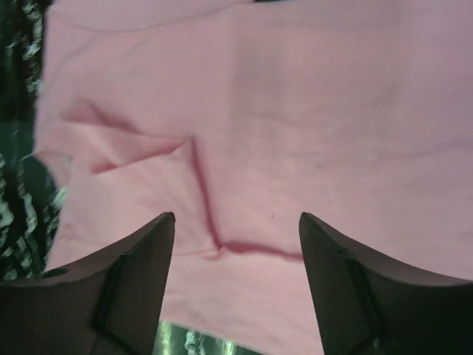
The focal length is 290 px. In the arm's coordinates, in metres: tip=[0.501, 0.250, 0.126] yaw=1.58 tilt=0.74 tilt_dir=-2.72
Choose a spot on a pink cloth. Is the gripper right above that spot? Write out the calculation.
Pink cloth: at (233, 115)
Going straight down, the gripper lands at: (281, 178)
Error right in the image ≈ -0.043 m
Error up in the image ≈ 0.053 m
Image right, in the arm's axes = (cos(yaw), sin(yaw)) = (cos(1.58), sin(1.58)) = (-0.009, 1.000)
Image up, in the arm's axes = (-sin(yaw), cos(yaw)) = (-1.000, -0.009)
Move = error right · image right + error up · image up = -0.043 · (-0.009, 1.000) + 0.053 · (-1.000, -0.009) = (-0.053, -0.043) m
New position = tip + move = (0.501, 0.250) + (-0.053, -0.043) = (0.448, 0.207) m
Distance to move = √((-0.053)² + (-0.043)²) = 0.068 m
Lined up (within 0.02 m)? 0.068 ≥ 0.02, so no
